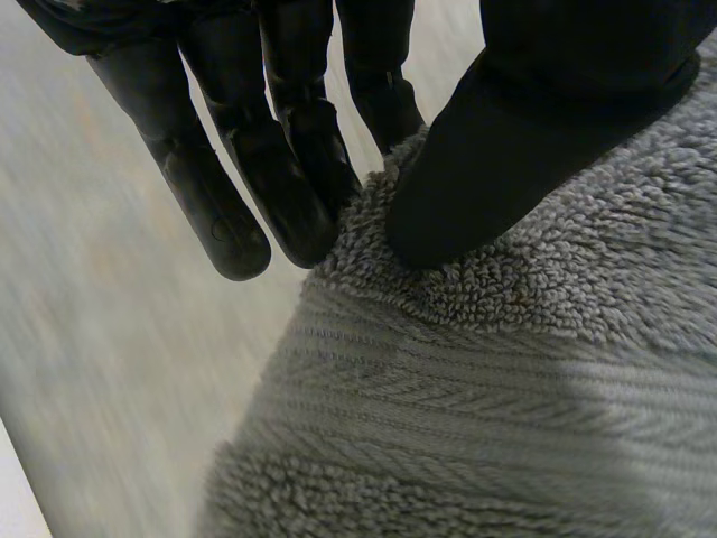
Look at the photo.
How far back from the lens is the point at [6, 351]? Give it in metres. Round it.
Somewhere near 0.55 metres.
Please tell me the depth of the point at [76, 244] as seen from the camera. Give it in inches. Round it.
Looks like 22 inches.
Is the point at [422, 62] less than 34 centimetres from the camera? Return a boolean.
False
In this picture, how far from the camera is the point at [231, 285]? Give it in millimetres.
It's roughly 599 millimetres from the lens.
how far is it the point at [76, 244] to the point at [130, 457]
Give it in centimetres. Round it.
Straight line: 29 centimetres.
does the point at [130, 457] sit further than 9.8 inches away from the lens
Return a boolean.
True
